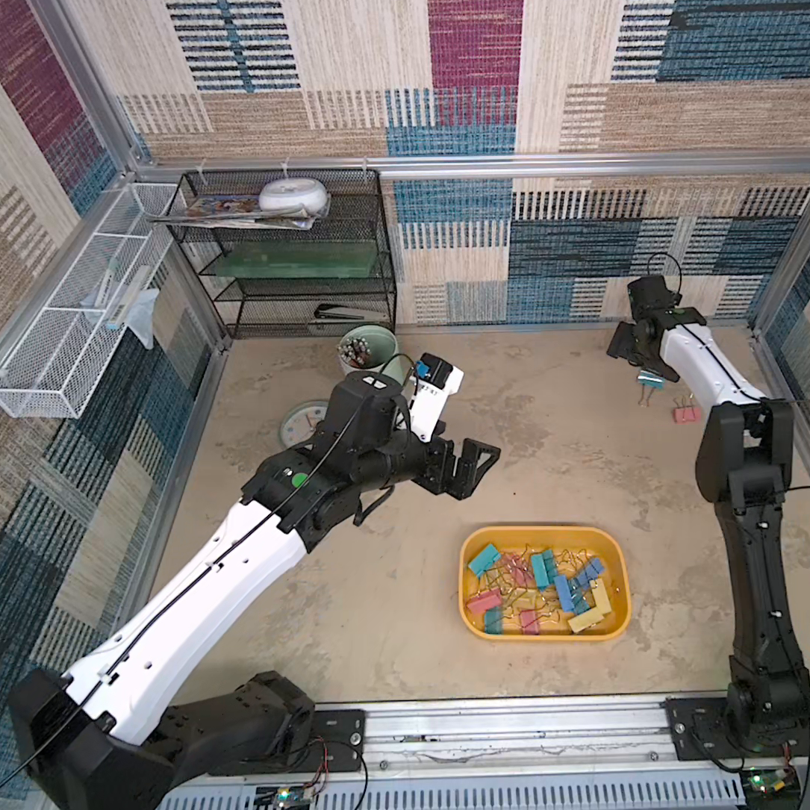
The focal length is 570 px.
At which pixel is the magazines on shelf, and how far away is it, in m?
(203, 210), 0.927 m
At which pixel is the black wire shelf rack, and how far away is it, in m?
(281, 252), 1.011 m
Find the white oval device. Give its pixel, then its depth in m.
(287, 195), 0.905 m
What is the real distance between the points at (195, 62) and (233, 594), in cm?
77.3
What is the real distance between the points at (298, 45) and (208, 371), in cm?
69.3
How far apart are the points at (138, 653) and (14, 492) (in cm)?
44.9
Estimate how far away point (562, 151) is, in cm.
95.9
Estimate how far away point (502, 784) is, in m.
0.720
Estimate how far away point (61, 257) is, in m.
0.786
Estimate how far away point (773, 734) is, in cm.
69.0
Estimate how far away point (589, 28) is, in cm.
80.6
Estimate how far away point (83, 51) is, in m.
0.803
